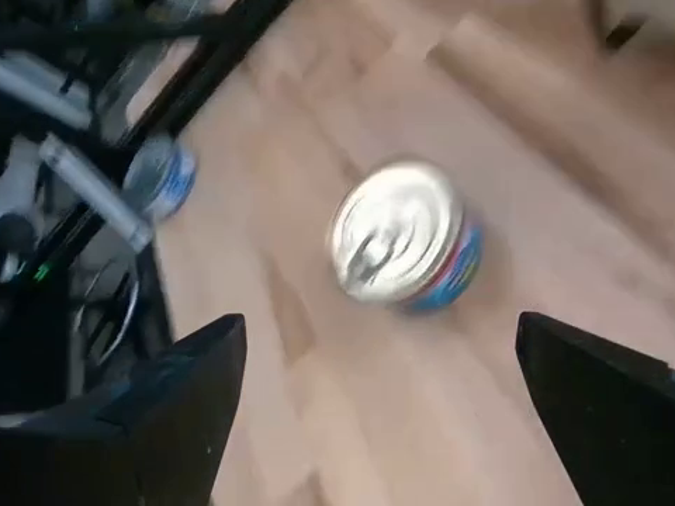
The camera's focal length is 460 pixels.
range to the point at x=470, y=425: 9 inches
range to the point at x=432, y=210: 9 inches
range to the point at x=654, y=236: 8 inches
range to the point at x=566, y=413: 3 inches
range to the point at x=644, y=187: 9 inches
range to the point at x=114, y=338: 73 inches
